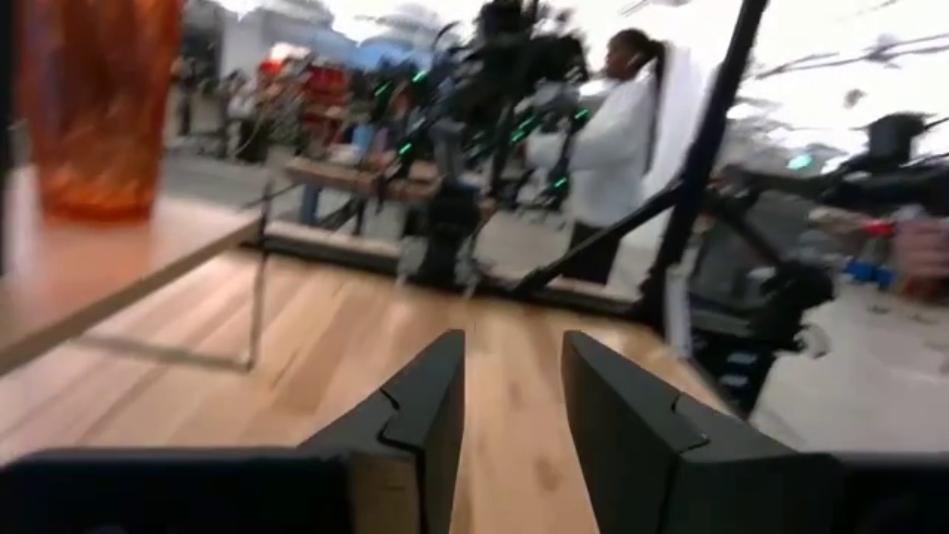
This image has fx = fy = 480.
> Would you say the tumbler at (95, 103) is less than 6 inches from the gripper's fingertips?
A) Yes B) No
B
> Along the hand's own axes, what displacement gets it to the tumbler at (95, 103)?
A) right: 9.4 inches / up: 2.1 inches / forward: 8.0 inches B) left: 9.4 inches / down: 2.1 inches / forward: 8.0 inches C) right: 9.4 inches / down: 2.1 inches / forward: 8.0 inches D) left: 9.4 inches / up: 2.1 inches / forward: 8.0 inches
D
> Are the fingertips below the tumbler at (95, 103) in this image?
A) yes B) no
A
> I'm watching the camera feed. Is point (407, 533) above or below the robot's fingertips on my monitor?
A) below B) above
A
